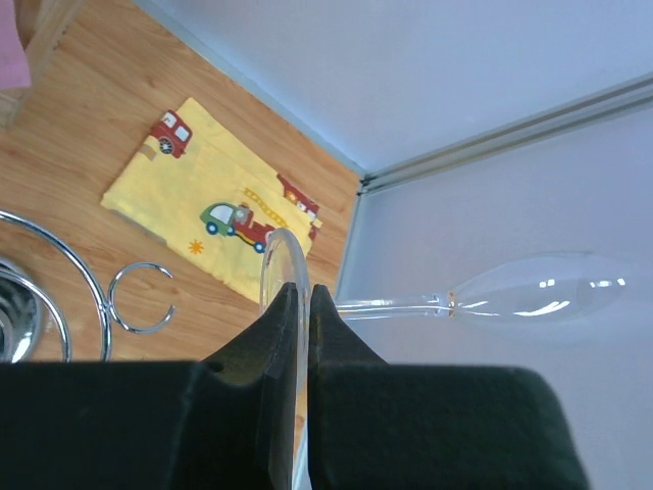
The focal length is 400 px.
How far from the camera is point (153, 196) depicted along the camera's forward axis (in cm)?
49.1

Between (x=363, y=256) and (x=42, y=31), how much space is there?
57.1 cm

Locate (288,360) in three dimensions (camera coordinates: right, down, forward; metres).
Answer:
(-0.008, 0.026, 0.087)

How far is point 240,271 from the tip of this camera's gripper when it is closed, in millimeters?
432

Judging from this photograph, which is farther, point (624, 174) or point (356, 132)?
point (356, 132)

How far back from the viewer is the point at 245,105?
0.63 metres

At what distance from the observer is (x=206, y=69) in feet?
1.94

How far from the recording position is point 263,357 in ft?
0.26

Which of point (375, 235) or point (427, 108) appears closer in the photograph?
point (427, 108)

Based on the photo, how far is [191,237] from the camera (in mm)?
514

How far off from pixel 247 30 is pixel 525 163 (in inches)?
17.89

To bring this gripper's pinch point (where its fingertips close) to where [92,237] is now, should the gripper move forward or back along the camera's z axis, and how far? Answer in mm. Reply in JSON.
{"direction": "forward", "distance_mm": 305}

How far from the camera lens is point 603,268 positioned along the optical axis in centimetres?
46.0

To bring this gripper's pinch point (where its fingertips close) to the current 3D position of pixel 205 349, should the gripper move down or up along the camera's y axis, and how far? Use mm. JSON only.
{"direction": "down", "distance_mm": 123}

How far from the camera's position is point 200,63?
1.916ft

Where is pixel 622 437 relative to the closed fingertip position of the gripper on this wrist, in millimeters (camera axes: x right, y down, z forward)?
(297, 170, 233)

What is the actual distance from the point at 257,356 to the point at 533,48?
0.57m

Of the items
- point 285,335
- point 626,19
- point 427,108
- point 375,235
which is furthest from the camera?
point 375,235

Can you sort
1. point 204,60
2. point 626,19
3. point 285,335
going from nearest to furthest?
point 285,335 → point 626,19 → point 204,60

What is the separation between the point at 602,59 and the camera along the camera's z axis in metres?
0.49

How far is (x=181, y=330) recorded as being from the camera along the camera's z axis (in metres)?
0.51

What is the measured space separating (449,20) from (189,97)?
36.3cm

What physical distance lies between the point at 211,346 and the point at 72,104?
0.34 m

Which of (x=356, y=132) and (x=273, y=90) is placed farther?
(x=356, y=132)

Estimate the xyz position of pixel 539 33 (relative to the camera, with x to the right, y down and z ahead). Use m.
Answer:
(0.264, -0.256, 0.481)

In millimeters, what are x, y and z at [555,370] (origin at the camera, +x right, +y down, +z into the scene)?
(265, 146, 449)

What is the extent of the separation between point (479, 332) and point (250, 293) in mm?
324
